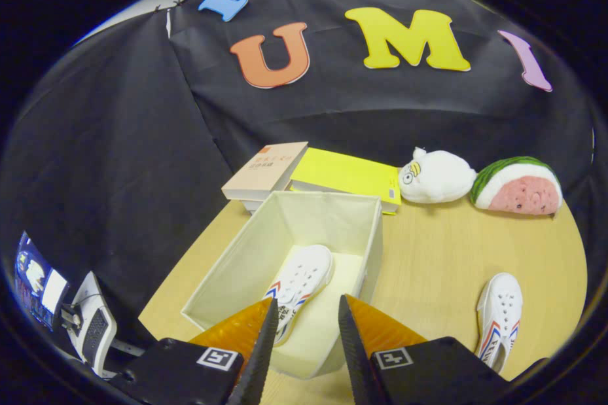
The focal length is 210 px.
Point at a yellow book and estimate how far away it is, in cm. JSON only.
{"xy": [329, 171], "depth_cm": 50.6}
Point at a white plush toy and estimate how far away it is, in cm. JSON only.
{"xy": [437, 176], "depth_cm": 39.9}
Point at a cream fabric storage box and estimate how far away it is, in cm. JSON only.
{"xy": [303, 218], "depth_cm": 37.4}
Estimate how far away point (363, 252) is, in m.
0.377
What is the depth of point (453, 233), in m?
0.384
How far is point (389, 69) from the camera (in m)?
0.478
